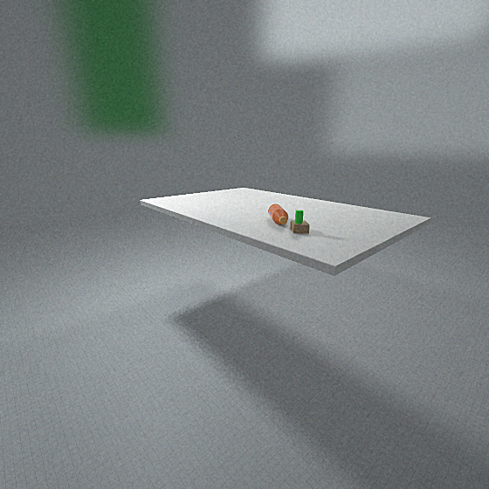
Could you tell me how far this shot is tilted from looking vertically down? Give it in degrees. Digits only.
71
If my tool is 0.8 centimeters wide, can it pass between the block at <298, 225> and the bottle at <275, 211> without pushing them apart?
Yes.
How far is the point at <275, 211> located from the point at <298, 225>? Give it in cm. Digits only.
14.2
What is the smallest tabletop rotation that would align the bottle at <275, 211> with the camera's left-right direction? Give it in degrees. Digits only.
85
